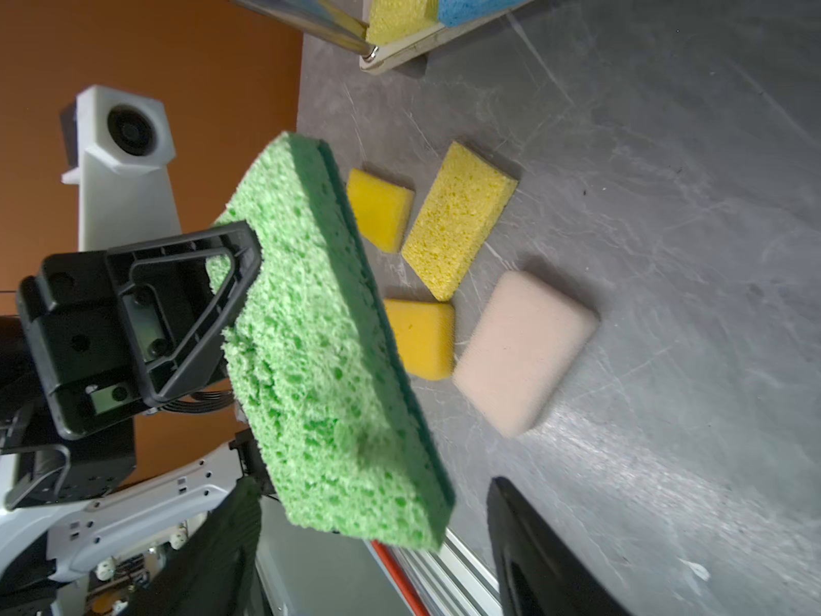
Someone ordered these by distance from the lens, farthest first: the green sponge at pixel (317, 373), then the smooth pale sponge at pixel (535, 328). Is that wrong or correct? wrong
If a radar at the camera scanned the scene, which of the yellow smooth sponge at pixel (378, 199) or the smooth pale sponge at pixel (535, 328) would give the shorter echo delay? the smooth pale sponge
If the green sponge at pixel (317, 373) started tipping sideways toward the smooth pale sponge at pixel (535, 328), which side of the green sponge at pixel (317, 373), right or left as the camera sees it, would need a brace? right
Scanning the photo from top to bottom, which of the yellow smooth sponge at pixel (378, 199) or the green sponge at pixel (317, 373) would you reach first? the yellow smooth sponge
